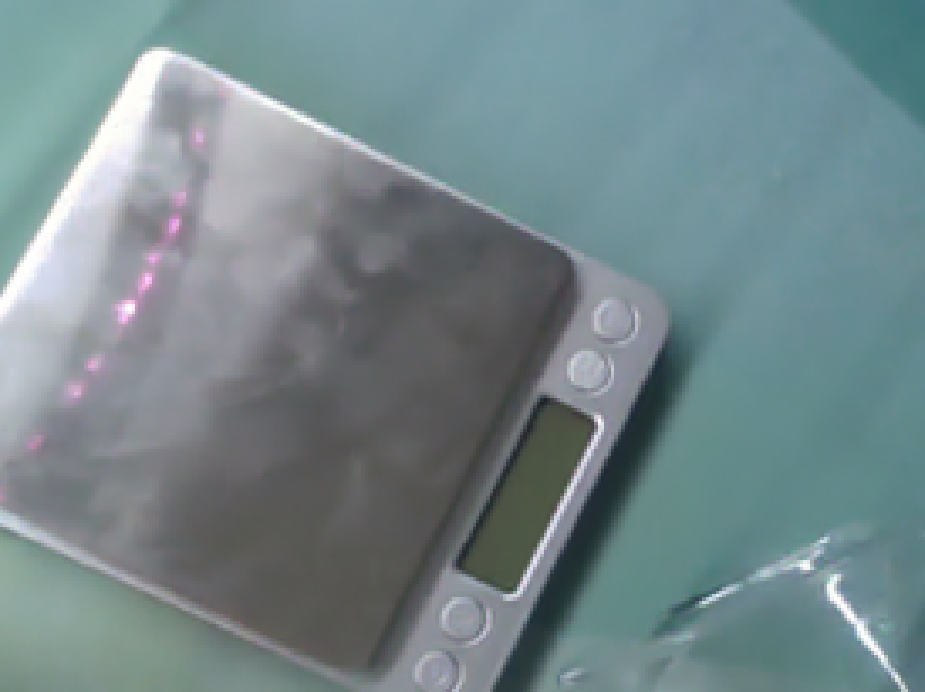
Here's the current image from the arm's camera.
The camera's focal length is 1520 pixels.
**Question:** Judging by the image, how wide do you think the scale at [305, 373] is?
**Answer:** Maybe 12 cm.

